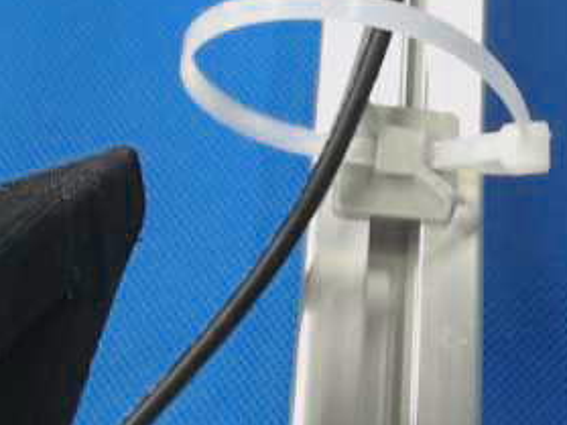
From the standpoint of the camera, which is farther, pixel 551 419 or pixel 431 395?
pixel 551 419

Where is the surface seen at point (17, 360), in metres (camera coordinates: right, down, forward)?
(-0.026, 0.014, 0.131)

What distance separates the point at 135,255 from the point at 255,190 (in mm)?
25

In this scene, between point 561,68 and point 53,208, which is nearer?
point 53,208

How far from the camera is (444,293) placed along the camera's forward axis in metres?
0.213

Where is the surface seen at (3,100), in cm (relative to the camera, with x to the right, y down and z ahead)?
(-5.4, -2.2, 26.0)

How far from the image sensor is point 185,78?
7.97 inches

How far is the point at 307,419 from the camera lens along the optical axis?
0.203 m

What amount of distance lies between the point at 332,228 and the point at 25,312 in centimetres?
10.2

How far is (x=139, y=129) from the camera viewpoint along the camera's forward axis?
257mm

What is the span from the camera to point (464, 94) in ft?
0.737

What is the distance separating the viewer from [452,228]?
21.6 centimetres

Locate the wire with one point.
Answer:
[214, 342]

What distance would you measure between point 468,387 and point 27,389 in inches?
3.73

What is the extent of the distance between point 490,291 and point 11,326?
140mm

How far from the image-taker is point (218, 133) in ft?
0.842

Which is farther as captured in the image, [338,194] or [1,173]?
[1,173]

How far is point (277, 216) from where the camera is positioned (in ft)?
0.819
